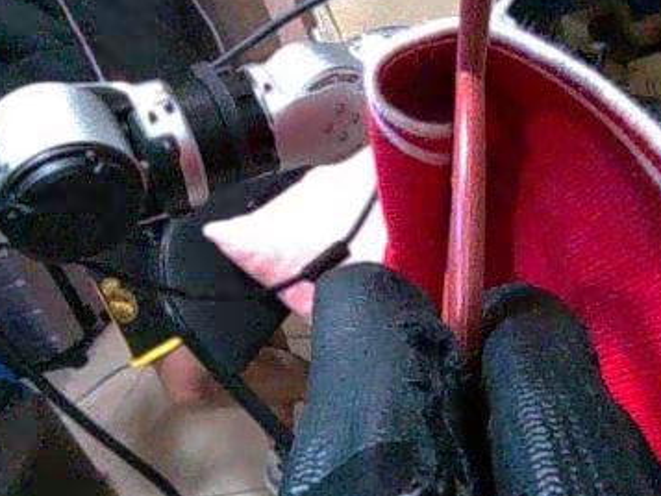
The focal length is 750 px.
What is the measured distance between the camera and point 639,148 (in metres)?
0.102

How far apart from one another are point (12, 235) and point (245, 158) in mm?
119

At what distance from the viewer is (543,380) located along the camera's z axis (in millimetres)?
68

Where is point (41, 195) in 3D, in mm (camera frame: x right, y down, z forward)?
(-129, -24, 344)

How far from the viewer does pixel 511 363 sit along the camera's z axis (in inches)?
2.82

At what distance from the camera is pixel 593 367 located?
0.072 meters

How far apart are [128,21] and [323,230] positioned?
1.269 ft

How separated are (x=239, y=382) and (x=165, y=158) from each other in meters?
0.518

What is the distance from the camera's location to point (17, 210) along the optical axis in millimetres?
345

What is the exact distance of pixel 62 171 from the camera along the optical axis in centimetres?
34.1

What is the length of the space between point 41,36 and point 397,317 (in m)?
0.985

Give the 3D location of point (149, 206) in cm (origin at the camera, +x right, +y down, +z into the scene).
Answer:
(-9.2, -2.1, 38.8)

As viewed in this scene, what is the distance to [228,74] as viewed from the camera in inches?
15.83

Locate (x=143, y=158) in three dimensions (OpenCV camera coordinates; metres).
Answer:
(-0.093, -0.045, 0.378)

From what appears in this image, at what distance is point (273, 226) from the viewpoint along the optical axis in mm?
863

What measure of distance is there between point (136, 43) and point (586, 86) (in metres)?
0.951

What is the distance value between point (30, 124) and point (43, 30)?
0.676 meters

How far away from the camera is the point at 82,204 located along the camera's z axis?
0.356 meters
